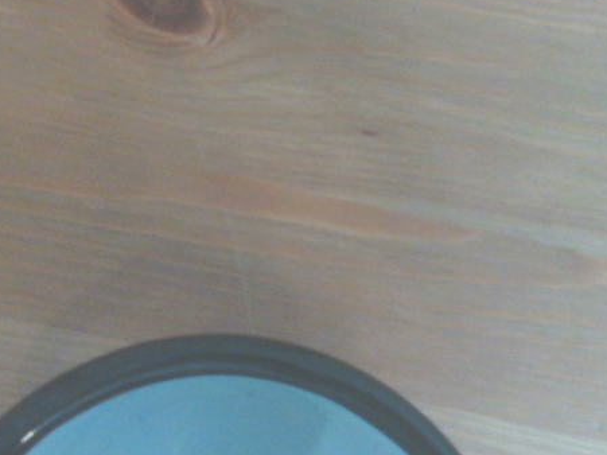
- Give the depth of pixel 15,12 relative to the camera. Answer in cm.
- Approximately 20.6 centimetres
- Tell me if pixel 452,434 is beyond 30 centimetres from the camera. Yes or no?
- No
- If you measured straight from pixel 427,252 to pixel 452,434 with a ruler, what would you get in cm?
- Approximately 4.6 centimetres
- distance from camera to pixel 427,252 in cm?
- Approximately 20.8 centimetres
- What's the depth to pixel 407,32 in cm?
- Approximately 21.7 centimetres
